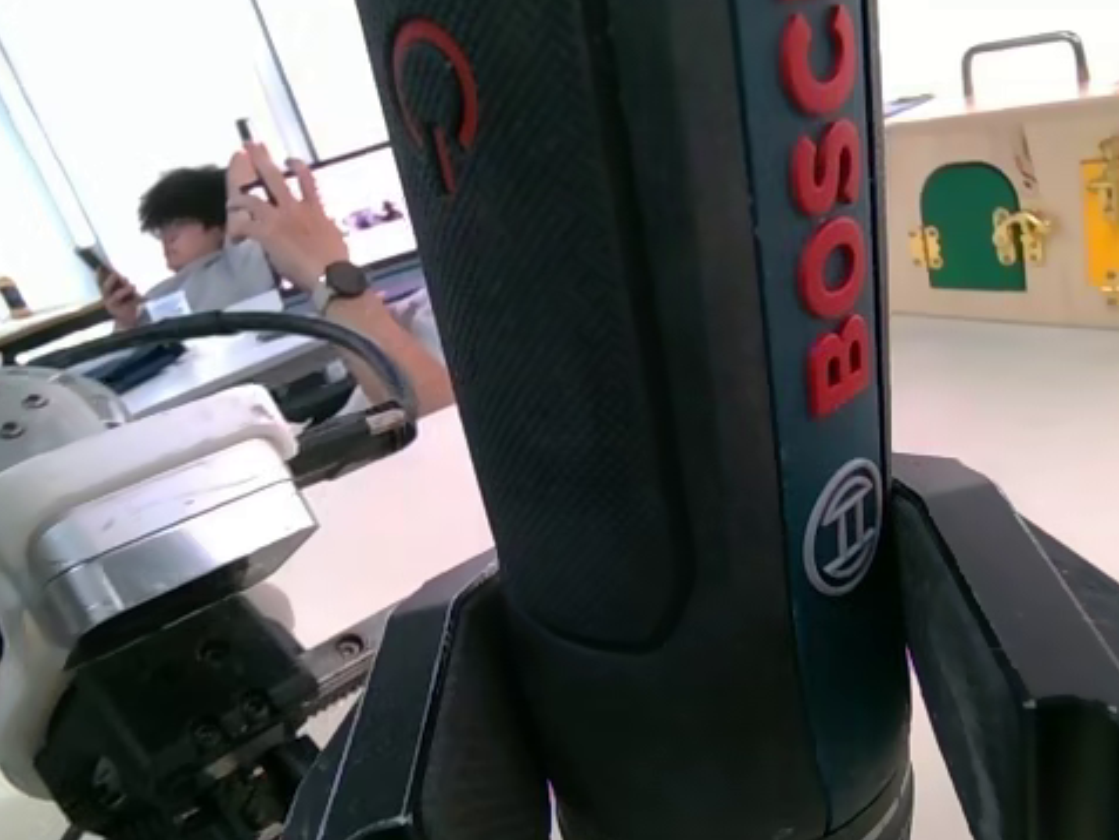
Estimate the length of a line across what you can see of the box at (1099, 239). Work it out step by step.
Physical size ≈ 12.9 cm
Opposite edges: (1094, 325), (1109, 86)
Size in pixels = √((1109 − 1094)² + (325 − 86)²) = 239 px
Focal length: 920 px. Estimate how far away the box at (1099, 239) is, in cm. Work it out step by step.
Distance = focal length × physical size ÷ size in pixels = 920 × 12.9 ÷ 239 = 49.7 cm
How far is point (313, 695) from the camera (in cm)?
18.5
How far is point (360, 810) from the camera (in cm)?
6.1
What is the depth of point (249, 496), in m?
0.15
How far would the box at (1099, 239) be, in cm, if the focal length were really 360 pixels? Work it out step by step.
Distance = focal length × physical size ÷ size in pixels = 360 × 12.9 ÷ 239 = 19.4 cm
